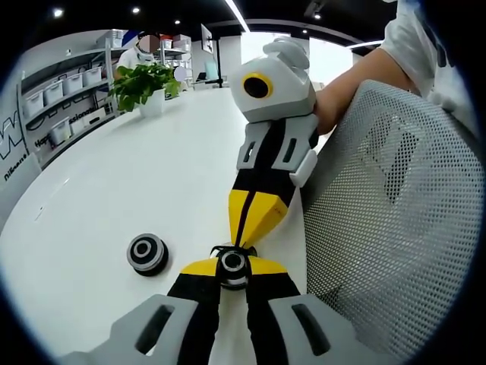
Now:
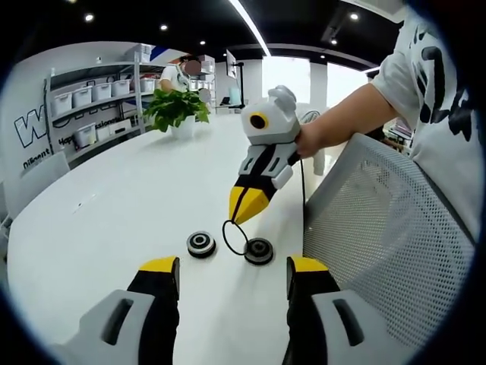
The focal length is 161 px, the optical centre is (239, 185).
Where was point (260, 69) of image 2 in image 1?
[239, 45]
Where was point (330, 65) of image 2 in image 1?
[313, 40]
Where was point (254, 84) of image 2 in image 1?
[232, 60]
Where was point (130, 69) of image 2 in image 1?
[101, 57]
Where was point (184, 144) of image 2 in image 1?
[151, 121]
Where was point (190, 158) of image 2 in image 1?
[155, 134]
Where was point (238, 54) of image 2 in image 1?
[215, 31]
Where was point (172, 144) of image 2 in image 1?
[140, 123]
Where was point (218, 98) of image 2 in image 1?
[195, 76]
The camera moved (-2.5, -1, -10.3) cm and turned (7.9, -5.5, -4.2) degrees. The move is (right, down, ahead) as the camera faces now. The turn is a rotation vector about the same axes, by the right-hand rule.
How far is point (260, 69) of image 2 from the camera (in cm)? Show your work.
Match in image 1: (239, 45)
Lens distortion: too large to triangulate
Estimated depth ~ 441.0 cm
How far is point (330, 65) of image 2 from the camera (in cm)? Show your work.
Match in image 1: (313, 40)
Lens distortion: too large to triangulate
Estimated depth ~ 359.0 cm
